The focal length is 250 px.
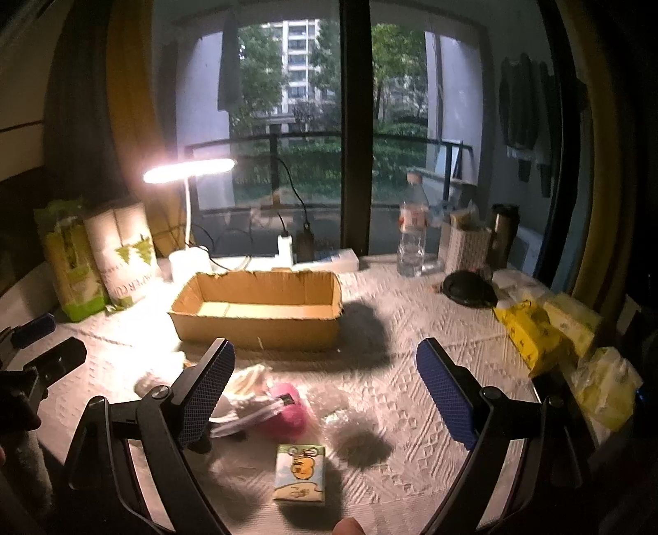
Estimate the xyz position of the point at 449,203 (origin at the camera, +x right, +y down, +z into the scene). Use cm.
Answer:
(29.4, -15.4, 53.5)

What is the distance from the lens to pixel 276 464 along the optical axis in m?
0.20

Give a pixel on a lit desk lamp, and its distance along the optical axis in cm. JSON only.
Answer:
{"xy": [187, 173], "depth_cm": 34.5}

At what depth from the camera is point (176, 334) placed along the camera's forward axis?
367 millimetres

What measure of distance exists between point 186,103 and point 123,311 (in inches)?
21.93

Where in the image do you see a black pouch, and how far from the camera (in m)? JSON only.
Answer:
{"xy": [469, 290], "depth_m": 0.416}

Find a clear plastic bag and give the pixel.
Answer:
(353, 423)

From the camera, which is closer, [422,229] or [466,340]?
[466,340]

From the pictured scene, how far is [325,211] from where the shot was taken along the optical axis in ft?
2.27

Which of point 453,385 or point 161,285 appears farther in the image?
point 161,285

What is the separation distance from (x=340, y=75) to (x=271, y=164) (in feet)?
1.03

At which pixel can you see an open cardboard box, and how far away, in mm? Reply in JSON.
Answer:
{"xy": [256, 308], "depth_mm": 439}

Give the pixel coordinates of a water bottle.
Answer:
[411, 230]

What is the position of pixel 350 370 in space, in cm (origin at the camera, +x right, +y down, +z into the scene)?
(3.4, 13.6, 31.9)

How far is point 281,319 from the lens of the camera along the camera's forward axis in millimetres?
316

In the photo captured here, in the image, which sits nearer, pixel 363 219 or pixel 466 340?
pixel 466 340

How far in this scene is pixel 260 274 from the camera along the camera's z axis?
0.43 m

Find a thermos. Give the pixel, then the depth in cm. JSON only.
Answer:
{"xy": [503, 232], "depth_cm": 48.6}

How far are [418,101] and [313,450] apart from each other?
2.832ft

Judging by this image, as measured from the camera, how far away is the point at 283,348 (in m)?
0.35

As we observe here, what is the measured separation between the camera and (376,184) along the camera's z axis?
2.260 ft

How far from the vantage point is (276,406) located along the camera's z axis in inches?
8.78

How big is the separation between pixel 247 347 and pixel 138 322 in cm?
24.3
